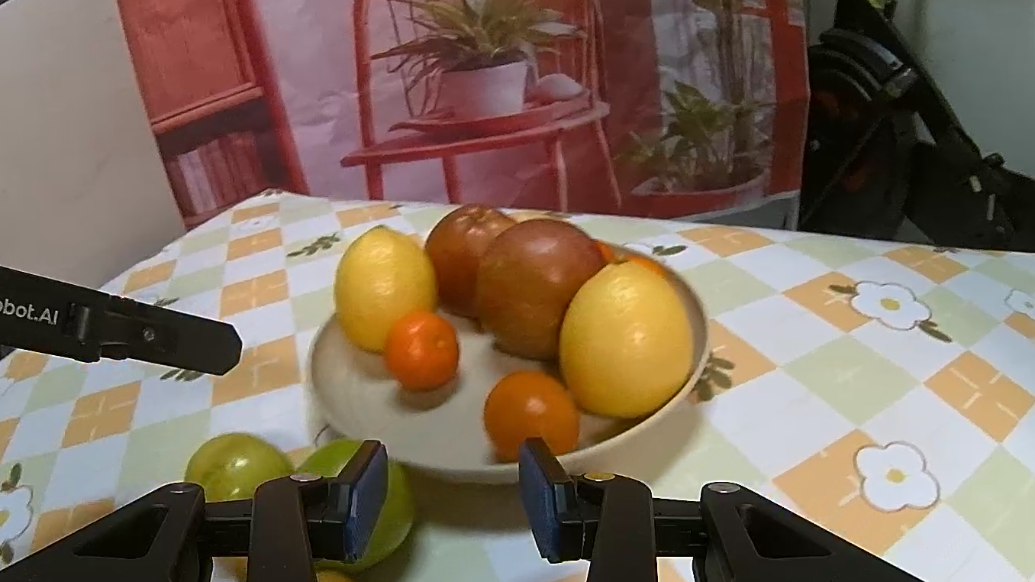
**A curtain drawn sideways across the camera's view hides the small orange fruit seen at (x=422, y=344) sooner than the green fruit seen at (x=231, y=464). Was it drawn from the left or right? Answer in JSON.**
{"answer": "right"}

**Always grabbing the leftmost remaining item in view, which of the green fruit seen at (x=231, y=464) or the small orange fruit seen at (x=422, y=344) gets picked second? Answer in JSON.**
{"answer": "the small orange fruit"}

